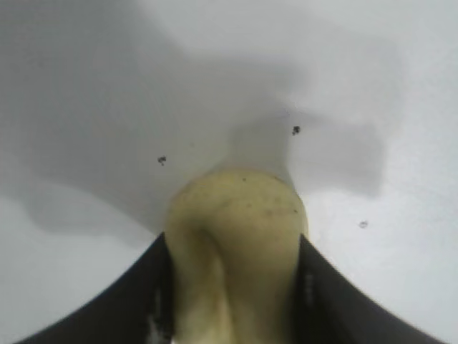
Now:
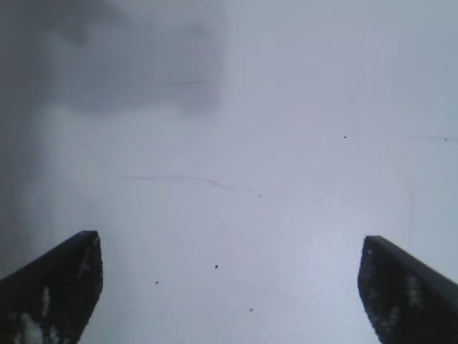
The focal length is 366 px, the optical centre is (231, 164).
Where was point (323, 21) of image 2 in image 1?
out of view
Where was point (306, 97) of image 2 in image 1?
out of view
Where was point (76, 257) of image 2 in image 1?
on the gripper
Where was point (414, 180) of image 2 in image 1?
out of view
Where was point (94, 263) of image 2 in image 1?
on the gripper
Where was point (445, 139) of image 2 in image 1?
out of view
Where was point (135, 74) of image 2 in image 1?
out of view
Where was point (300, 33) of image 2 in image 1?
out of view
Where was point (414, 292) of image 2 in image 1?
on the gripper
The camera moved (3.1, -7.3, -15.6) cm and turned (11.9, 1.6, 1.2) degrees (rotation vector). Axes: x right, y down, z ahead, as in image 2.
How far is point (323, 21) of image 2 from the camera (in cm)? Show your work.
Match in image 1: out of view, so can't triangulate
Depth by eye ≈ 26.7 cm
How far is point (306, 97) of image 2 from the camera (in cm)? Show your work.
Match in image 1: out of view, so can't triangulate
Depth by eye ≈ 27.0 cm
